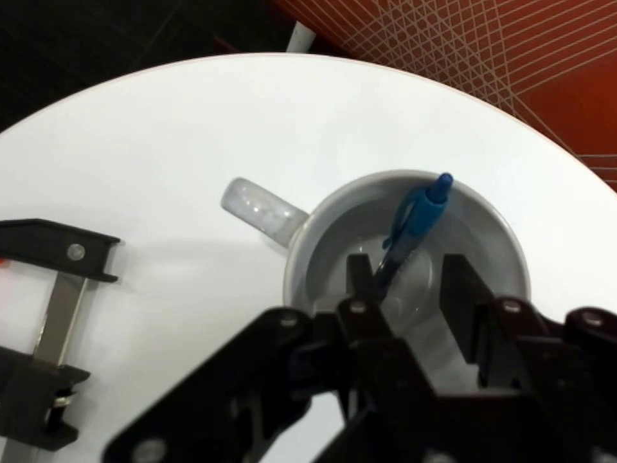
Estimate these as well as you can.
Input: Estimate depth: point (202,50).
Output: 1039 millimeters
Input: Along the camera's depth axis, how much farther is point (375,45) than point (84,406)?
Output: 343 millimeters
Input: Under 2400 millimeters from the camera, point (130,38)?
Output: yes
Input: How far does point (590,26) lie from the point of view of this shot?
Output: 598 millimeters
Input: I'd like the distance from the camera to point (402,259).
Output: 191 millimeters
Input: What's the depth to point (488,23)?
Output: 590 millimeters
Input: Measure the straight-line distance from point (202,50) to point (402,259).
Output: 979 millimeters
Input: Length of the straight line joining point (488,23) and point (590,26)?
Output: 136 millimeters
